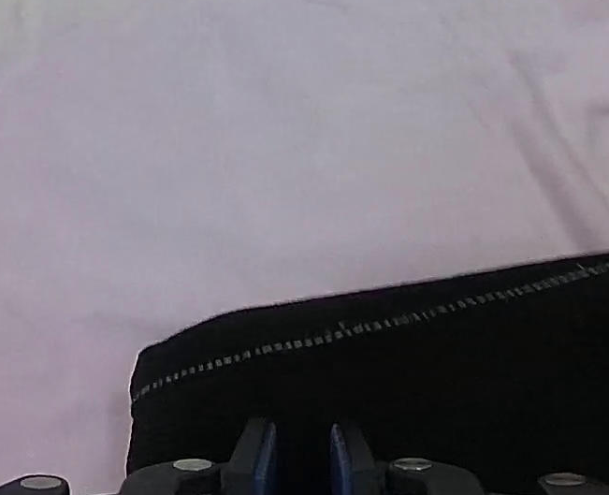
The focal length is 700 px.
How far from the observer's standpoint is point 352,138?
27.6 centimetres

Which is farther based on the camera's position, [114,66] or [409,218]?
[114,66]

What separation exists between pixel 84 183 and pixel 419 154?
0.448ft

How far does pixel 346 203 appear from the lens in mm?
257

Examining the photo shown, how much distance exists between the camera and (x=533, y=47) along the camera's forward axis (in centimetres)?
30.6

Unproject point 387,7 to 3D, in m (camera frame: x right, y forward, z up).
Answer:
(0.041, 0.328, 0.119)

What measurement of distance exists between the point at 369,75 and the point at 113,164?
11.7 centimetres

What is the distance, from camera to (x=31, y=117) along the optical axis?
0.995 ft

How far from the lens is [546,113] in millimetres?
275

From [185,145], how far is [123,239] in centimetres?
5.0

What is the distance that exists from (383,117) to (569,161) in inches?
3.08

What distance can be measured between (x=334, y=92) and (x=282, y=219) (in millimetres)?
72

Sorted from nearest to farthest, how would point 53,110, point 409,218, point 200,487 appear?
point 200,487, point 409,218, point 53,110

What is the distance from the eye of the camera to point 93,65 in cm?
31.9

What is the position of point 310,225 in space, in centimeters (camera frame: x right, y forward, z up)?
(0.2, 25.2, 0.8)

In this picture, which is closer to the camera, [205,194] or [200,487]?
[200,487]

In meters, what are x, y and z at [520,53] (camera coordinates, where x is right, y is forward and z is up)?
(0.100, 0.302, 0.090)

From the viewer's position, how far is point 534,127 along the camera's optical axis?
10.68 inches

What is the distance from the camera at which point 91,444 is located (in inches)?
8.39

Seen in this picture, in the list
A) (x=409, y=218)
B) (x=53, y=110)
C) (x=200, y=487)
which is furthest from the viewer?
(x=53, y=110)

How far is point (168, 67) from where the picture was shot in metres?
0.312

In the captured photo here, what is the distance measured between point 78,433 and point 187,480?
0.436 ft
